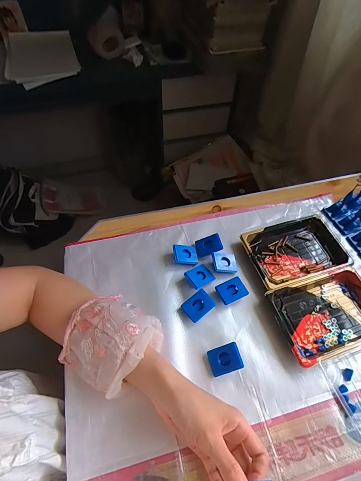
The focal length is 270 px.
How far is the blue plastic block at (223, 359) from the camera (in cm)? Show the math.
Edges: (209, 365), (240, 354)
Real size ≈ 4.4 cm
Size in pixels = √((240 − 209)² + (365 − 354)²) = 33 px
Depth = focal length × real size ÷ size in pixels = 270 × 4.4 ÷ 33 = 36.0 cm
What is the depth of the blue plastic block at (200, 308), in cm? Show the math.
Edges: (186, 315), (209, 295)
Real size ≈ 4.6 cm
Size in pixels = √((209 − 186)² + (315 − 295)²) = 30 px
Depth = focal length × real size ÷ size in pixels = 270 × 4.6 ÷ 30 = 41.4 cm
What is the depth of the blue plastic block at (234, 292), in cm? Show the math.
Edges: (219, 296), (244, 284)
Real size ≈ 4.3 cm
Size in pixels = √((244 − 219)² + (296 − 284)²) = 28 px
Depth = focal length × real size ÷ size in pixels = 270 × 4.3 ÷ 28 = 41.5 cm
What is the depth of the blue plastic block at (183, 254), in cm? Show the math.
Edges: (173, 254), (197, 254)
Real size ≈ 4.0 cm
Size in pixels = 197 − 173 = 24 px
Depth = focal length × real size ÷ size in pixels = 270 × 4.0 ÷ 24 = 45.0 cm
